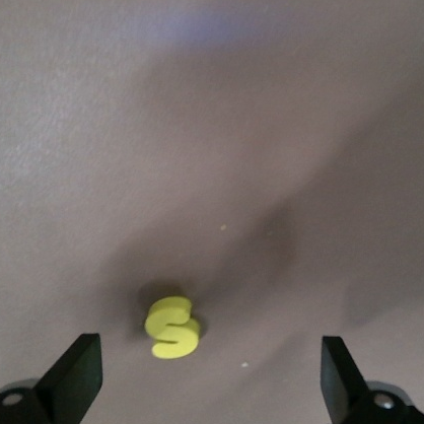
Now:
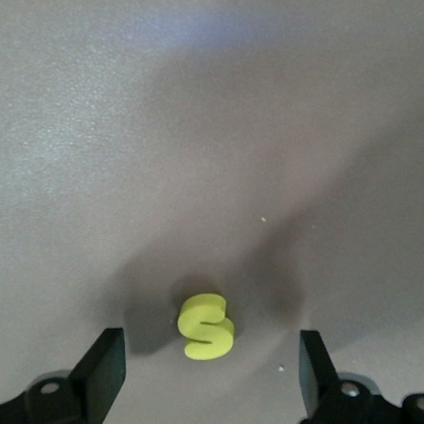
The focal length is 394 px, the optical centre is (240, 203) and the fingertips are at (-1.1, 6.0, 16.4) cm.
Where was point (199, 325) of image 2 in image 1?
[165, 326]
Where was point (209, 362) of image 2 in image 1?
[176, 360]
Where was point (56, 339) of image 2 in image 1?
[30, 343]
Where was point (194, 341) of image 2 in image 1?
[161, 341]
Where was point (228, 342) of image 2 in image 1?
[193, 341]
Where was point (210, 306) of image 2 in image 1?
[176, 309]
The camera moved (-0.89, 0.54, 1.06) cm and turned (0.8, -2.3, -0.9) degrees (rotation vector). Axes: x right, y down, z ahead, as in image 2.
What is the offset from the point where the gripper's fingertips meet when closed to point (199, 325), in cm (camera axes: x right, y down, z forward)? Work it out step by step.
In image 1: (165, 326)
Lens distortion: small
Without the rotation = (165, 326) rotated by (-0.8, 2.3, 0.9) degrees = (179, 330)
Disparity in x = 179 - 199 = -20 px
Pixels from centre = 179 - 240 = -61 px
Depth = (focal length · move right - pixels from centre · move ahead) / disparity = (394 · (-0.89) - (-61) · 1.06) / (-20) = (-350.66 - (-64.66)) / (-20) = -286 / (-20) = 14.3 cm
Right of the camera = (x - centre x) · depth / focal length = (199 - 240) · 14.3 / 394 = -1.5 cm
Down from the camera = (y - centre y) · depth / focal length = (325 - 203) · 14.3 / 394 = 4.4 cm
Offset = (right, down, depth) - fingertips = (-1.5, 4.4, 14.3) - (-1.1, 6.0, 16.4) = (-0.4, -1.6, -2.1) cm
Between the fingers? maybe
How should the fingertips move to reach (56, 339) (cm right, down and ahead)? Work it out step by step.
In image 1: (30, 343)
Lens distortion: small
Without the rotation = (30, 343) rotated by (-0.8, 2.3, 0.9) degrees = (47, 343)
Disparity in x = 47 - 56 = -9 px, too small to triangulate
Depth ≈ 16.0 cm
Right of the camera = (x - centre x) · depth / focal length = (56 - 240) · 16.0 / 394 = -7.5 cm
Down from the camera = (y - centre y) · depth / focal length = (339 - 203) · 16.0 / 394 = 5.5 cm
Offset = (right, down, depth) - fingertips = (-7.5, 5.5, 16.0) - (-1.1, 6.0, 16.4) = (-6.4, -0.5, -0.4) cm
Between the fingers? no
